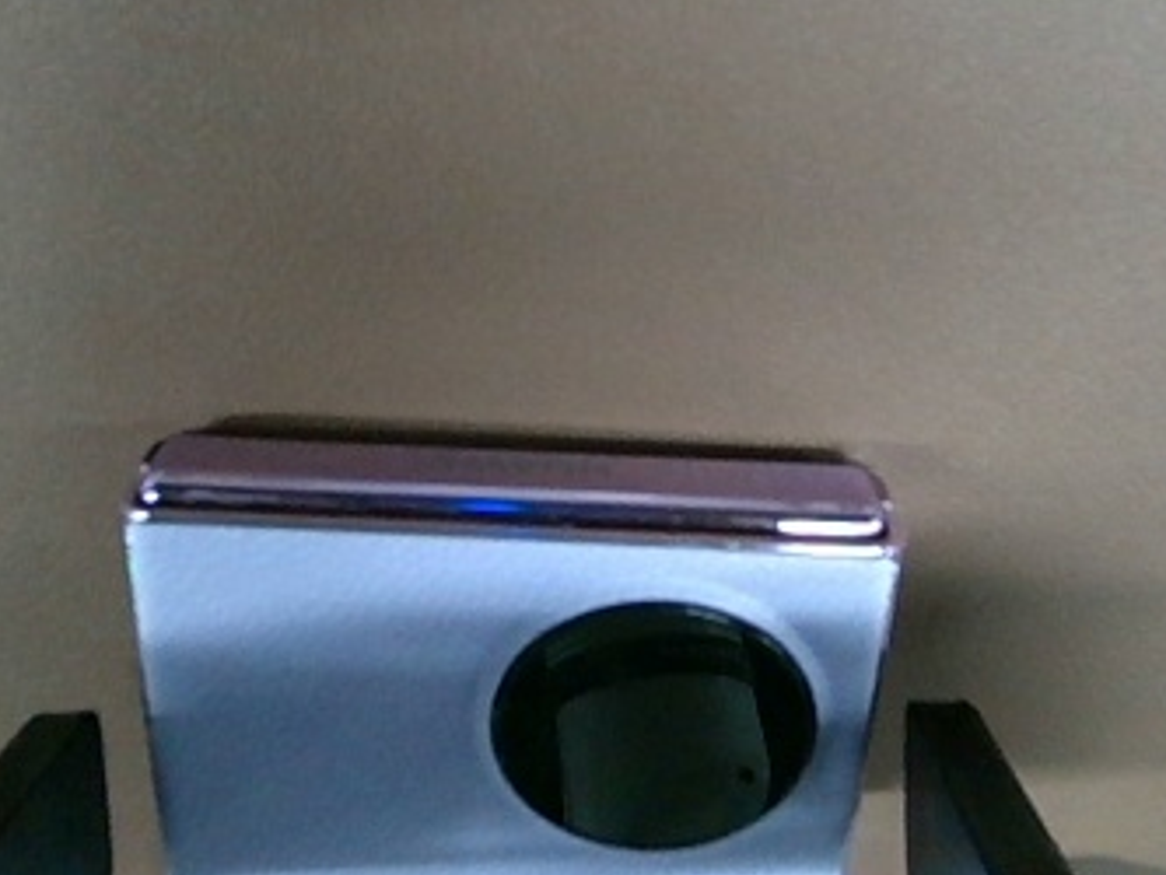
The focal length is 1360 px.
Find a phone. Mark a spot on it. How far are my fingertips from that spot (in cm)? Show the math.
Where the fingertips would meet: at (507, 733), depth ≈ 16.4 cm
Phone: at (505, 705), depth ≈ 13.0 cm
Ahead = object depth - fingertip depth = 13.0 - 16.4 = -3.4 cm
Right of the fingertips ≈ 0.2 cm
Down from the fingertips ≈ -1.5 cm
Total distance = √(ahead² + right² + down²) = √((-3.4)² + 0.2² + (-1.5)²) = 3.7 cm
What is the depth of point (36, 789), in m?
0.13
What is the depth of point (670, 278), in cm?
12.7
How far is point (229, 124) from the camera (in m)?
0.12
